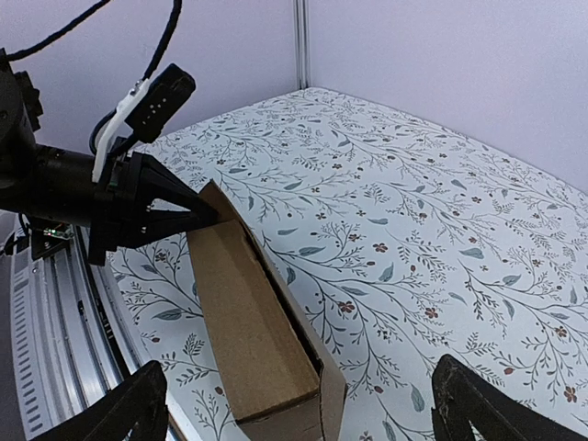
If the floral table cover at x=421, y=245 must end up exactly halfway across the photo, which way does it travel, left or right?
Left.
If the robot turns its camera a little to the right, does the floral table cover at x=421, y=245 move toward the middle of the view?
Yes.
